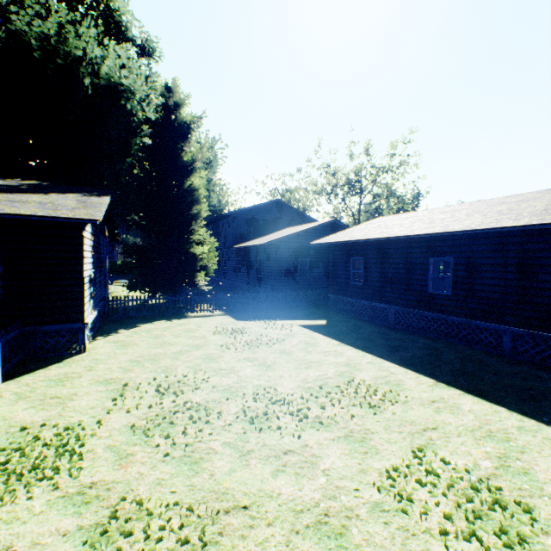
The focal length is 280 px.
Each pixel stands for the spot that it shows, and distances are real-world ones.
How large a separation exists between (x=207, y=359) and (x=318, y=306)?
1227cm

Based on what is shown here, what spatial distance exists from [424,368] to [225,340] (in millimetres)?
7238

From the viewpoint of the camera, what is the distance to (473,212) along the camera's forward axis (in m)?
12.4

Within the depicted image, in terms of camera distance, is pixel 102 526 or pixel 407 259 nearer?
pixel 102 526

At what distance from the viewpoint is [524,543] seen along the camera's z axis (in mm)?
3246

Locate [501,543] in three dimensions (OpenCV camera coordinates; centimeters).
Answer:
(266, 315, 324)

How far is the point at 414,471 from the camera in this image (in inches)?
167

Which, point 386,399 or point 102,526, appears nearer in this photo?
point 102,526

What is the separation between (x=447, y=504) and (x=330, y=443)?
5.99ft

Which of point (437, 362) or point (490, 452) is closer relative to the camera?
point (490, 452)

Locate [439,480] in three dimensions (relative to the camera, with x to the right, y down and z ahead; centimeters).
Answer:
(244, 306, 410)

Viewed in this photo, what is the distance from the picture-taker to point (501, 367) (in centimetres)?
884

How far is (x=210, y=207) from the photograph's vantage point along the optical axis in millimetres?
75062

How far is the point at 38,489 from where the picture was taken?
390 cm

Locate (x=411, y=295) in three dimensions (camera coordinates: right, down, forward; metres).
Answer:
(6.50, 0.96, 13.13)

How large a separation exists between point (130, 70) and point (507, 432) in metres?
32.4

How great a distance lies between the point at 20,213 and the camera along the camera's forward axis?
7.59 metres

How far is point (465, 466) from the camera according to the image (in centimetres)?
448

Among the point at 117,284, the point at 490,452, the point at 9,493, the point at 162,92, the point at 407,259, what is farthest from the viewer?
the point at 117,284

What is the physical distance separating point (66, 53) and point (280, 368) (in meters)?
22.4

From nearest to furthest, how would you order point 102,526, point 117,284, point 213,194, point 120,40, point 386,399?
point 102,526 → point 386,399 → point 120,40 → point 117,284 → point 213,194

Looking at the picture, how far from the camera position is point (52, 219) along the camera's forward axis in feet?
26.1

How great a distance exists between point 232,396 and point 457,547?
4698mm
